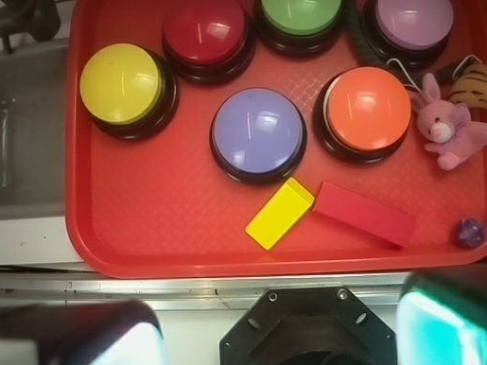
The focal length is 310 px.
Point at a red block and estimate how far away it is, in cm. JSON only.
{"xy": [363, 214], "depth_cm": 27.4}
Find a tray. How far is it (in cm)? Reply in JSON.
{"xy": [168, 252], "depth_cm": 28.3}
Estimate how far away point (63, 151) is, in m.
0.284
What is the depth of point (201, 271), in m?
0.270
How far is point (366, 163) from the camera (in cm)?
28.4
